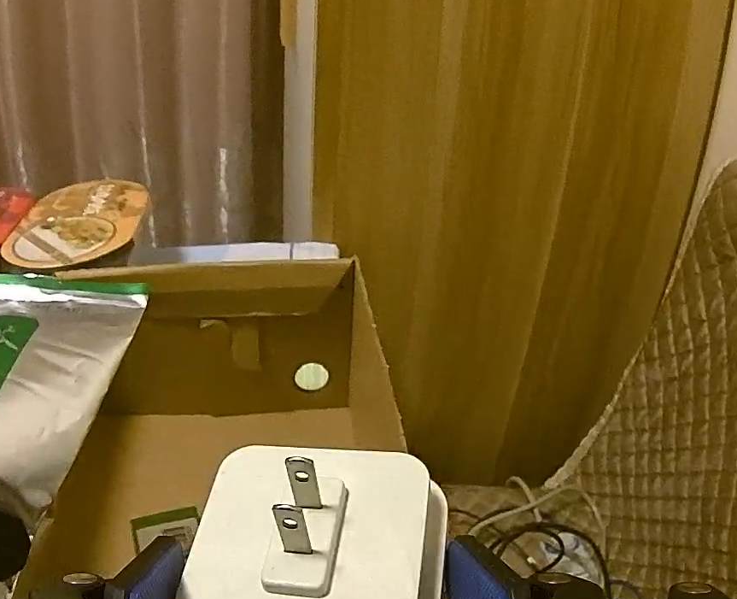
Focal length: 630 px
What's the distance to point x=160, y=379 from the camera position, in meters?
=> 0.457 meters
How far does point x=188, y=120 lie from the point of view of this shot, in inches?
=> 58.1 inches
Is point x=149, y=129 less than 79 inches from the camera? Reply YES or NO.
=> YES
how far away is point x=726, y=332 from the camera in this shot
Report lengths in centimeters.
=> 63.5 centimeters
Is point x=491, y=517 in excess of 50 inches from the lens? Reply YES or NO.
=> NO
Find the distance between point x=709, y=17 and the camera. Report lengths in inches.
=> 26.1 inches
